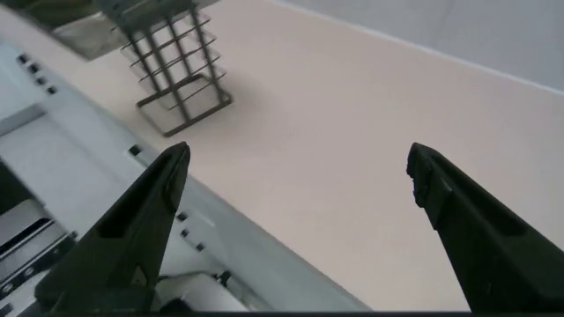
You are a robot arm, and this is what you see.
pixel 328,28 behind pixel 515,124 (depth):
187 mm
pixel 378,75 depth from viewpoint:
542 mm
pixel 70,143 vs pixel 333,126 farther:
pixel 70,143
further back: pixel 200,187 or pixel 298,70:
pixel 298,70
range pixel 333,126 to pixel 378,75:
164 mm
